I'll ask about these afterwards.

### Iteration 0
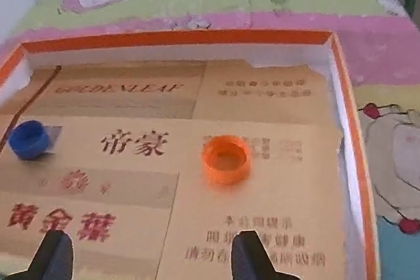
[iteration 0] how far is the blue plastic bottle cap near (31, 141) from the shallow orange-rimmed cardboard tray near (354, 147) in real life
8.8 inches


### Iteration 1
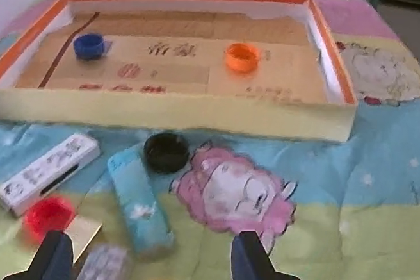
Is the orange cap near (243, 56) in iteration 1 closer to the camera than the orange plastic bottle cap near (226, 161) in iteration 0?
nope

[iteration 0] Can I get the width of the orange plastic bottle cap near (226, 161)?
1.2 inches

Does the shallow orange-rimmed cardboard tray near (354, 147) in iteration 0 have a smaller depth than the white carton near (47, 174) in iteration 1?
yep

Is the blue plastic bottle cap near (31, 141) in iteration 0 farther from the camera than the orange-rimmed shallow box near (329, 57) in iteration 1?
nope

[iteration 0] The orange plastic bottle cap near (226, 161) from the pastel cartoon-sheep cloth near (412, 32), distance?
10.6 inches

